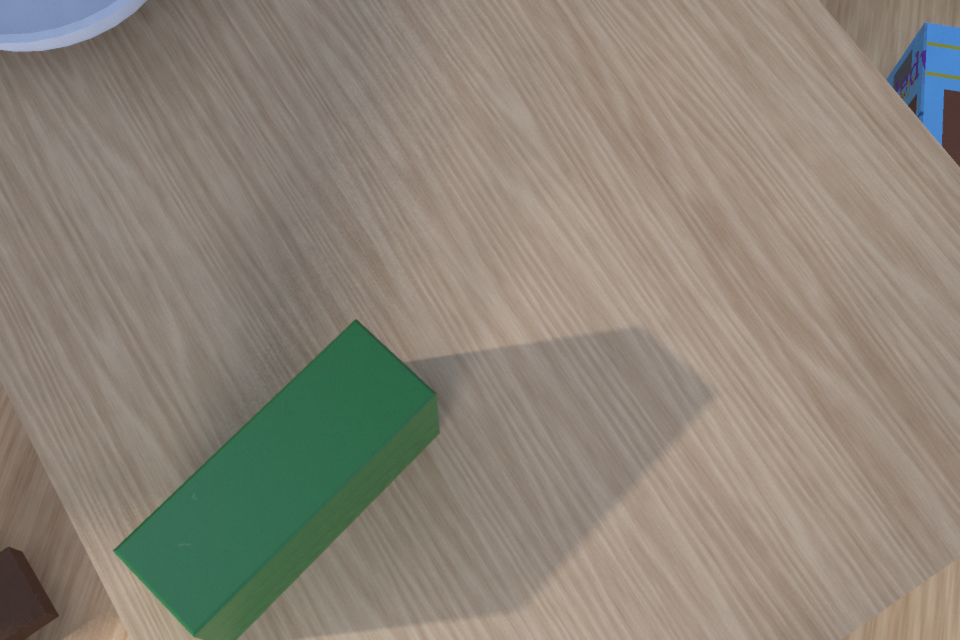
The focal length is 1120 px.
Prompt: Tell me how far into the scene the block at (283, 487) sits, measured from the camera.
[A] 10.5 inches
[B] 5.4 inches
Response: A

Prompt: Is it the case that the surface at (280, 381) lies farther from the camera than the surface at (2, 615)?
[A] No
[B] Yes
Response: A

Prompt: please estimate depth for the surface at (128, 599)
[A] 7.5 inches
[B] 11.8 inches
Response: B

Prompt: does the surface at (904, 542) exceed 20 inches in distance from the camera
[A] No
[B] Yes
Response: A

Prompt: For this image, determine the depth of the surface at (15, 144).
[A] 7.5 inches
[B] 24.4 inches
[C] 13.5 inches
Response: C

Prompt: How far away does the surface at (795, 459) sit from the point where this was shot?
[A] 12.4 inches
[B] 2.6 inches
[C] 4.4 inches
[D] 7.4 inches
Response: A

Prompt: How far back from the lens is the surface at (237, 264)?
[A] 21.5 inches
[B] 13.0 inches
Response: B

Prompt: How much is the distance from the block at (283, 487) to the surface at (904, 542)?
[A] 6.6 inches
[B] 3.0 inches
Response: A

